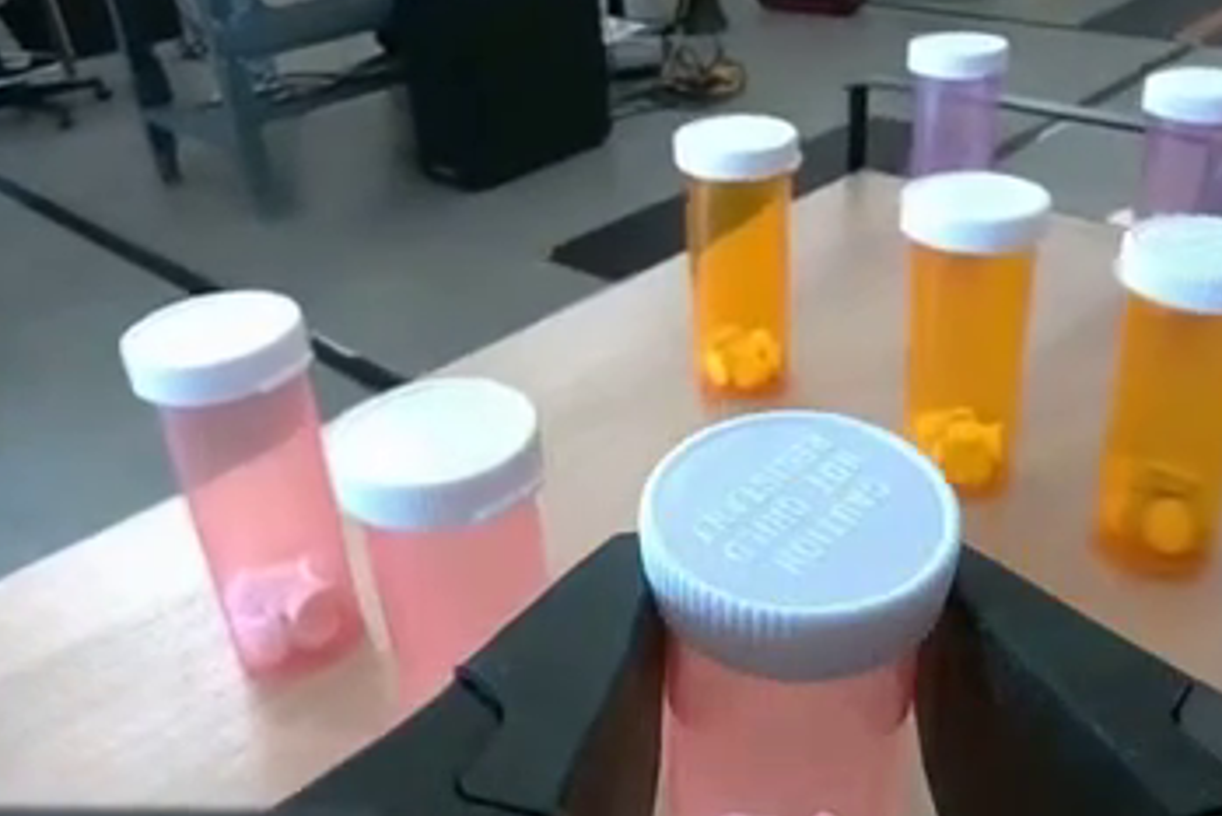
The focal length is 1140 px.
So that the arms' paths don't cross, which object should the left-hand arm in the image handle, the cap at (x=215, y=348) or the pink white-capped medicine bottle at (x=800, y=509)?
the cap
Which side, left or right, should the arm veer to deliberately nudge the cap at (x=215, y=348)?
left
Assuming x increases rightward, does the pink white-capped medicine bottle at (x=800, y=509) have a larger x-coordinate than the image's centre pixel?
yes
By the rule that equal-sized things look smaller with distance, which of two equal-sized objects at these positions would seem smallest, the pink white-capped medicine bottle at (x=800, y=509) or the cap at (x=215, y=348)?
the cap
